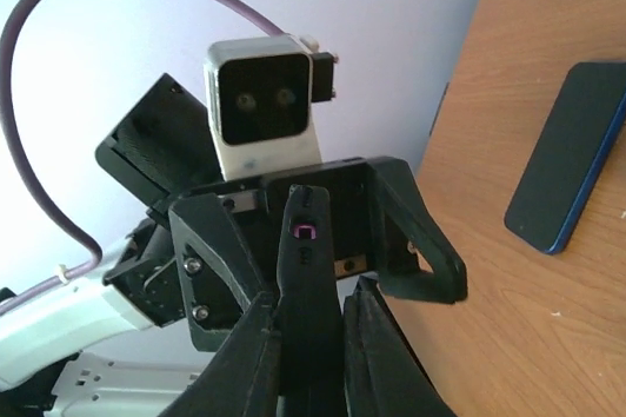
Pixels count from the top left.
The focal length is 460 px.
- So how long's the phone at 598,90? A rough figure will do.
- Looks like 6 inches.
